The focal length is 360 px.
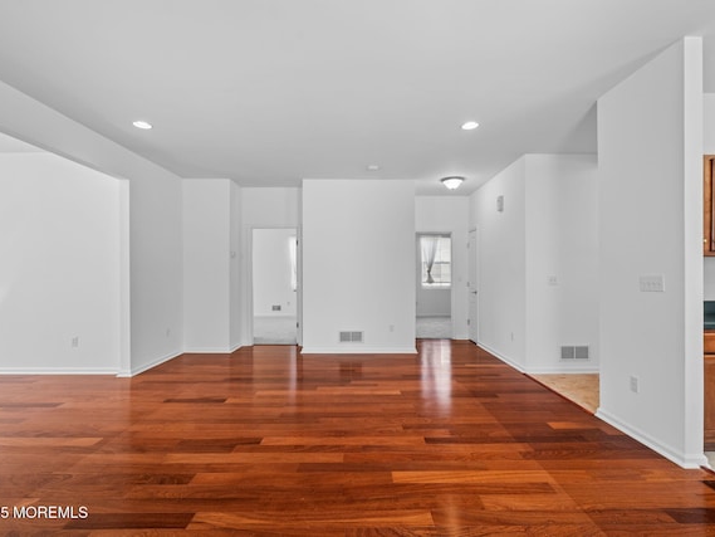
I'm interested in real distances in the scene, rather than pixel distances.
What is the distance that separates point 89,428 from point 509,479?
3.32m

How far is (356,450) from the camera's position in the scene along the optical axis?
8.72 ft

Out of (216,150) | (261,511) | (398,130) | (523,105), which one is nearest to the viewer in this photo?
(261,511)

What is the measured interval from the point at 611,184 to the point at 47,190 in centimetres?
642

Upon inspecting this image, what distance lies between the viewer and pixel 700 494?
2075 mm

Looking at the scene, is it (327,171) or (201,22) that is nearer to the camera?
(201,22)

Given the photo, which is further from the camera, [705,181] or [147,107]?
[147,107]

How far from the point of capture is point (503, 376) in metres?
4.54

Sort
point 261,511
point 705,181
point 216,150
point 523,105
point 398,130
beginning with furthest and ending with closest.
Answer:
point 216,150, point 398,130, point 523,105, point 705,181, point 261,511

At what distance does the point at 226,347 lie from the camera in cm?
613

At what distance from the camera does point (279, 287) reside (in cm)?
1088

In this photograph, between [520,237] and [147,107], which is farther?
[520,237]

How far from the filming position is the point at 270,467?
8.06ft

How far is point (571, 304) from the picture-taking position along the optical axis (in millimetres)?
4731

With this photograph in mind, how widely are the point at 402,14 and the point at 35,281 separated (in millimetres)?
5419

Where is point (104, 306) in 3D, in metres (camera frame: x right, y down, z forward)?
(-3.31, 0.49, 4.85)

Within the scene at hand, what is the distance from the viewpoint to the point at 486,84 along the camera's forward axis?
9.66 feet

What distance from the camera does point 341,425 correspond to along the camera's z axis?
3105 millimetres

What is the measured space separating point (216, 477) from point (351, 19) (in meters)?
2.95

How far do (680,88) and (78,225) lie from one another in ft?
20.7

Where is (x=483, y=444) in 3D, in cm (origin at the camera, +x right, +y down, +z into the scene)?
(95, 132, 272)

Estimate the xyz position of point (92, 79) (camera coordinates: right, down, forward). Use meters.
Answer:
(-2.08, -1.48, 2.91)

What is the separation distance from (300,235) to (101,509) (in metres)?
4.87
